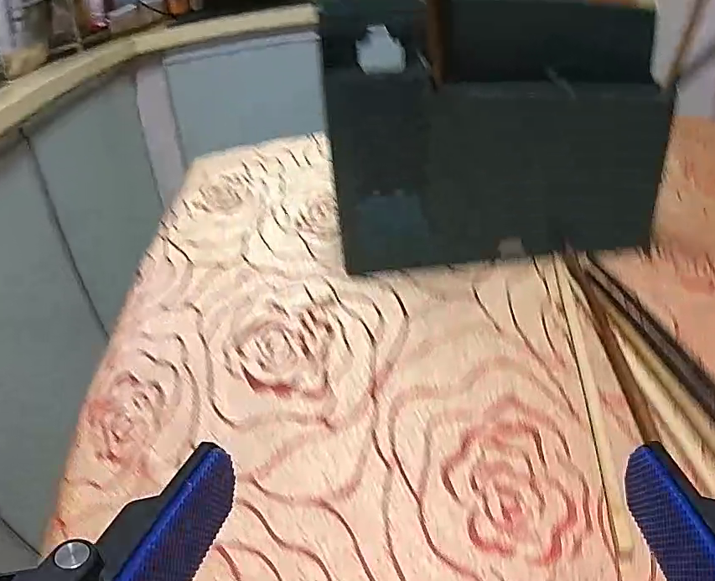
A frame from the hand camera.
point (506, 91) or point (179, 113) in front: point (506, 91)
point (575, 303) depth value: 11.0 inches
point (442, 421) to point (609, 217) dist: 7.1 inches
